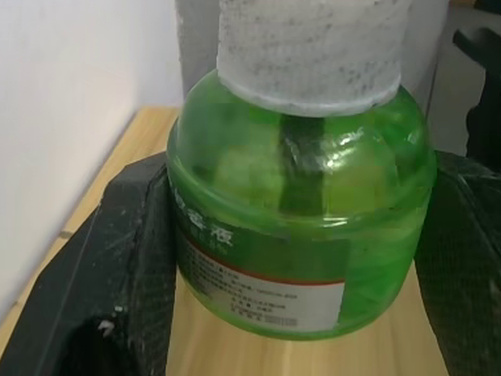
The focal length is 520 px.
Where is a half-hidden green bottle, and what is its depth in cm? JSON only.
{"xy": [303, 205], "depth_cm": 6.6}
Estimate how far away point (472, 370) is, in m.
0.067
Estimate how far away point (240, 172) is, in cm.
6.7
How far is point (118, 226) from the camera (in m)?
0.069
